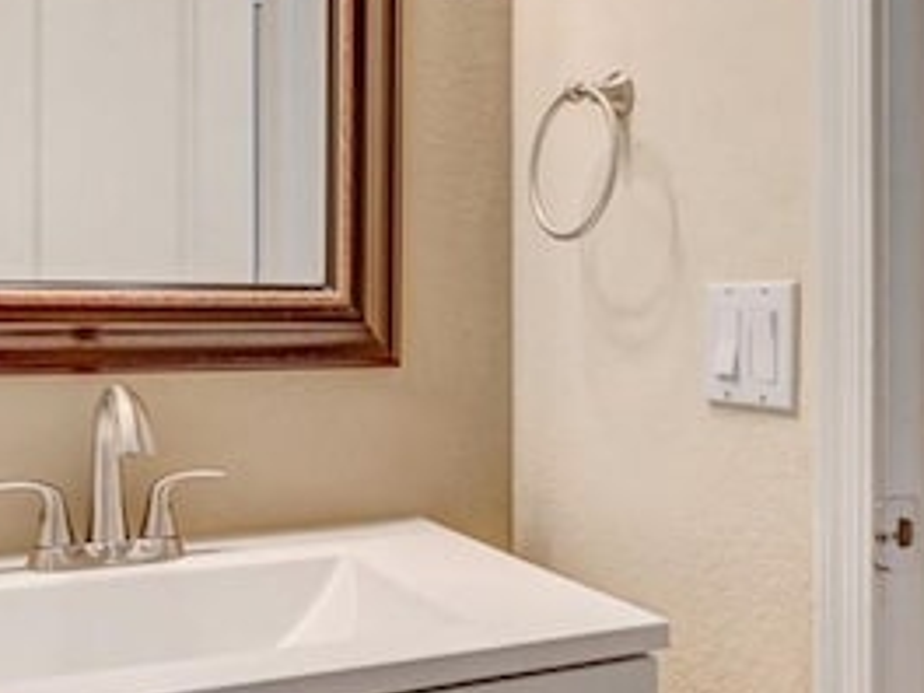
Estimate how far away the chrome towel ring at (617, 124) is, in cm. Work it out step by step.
Edges: (608, 72), (562, 243)
Physical size ≈ 20.0 cm
Apparent size = √((608 - 562)² + (243 - 72)²) = 177 px
Focal length ≈ 1190 px
Depth = focal length × physical size / apparent size = 1190 × 20.0 / 177 = 134.5 cm
